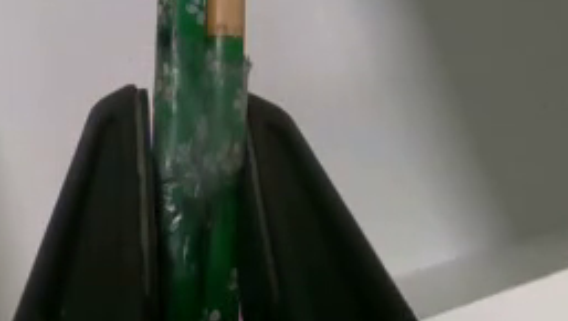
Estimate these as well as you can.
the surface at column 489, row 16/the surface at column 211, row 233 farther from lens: the surface at column 489, row 16
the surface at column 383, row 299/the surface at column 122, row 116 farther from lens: the surface at column 122, row 116
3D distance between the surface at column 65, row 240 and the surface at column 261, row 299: 26 mm
